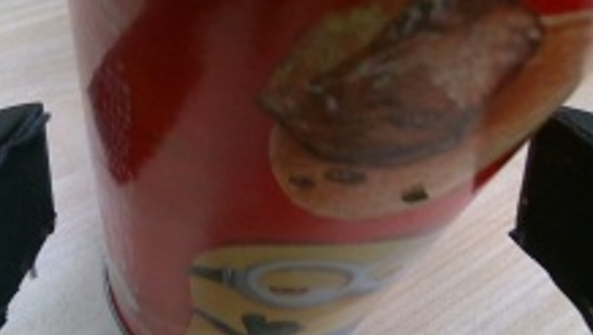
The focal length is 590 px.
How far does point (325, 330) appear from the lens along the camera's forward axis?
0.108 meters

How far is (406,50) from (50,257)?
12.9 cm

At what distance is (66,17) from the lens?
0.194m

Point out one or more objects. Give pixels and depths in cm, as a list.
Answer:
- can [368, 53]: 5.1 cm

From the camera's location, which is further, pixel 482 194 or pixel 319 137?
pixel 482 194

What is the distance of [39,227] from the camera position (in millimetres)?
81

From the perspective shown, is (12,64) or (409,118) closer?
(409,118)

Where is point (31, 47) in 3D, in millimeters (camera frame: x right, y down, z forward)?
(-88, -39, 184)

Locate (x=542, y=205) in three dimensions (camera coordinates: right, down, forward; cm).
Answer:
(3.5, 0.5, 9.0)

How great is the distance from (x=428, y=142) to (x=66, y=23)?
0.549 ft

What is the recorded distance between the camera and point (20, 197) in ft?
0.246

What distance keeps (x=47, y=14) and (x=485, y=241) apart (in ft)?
0.523

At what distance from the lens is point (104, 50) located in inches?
2.26

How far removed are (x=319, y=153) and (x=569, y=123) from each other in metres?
0.042

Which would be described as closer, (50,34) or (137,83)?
(137,83)

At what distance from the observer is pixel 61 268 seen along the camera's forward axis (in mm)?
150

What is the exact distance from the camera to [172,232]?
0.075 metres

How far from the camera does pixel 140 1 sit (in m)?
0.054
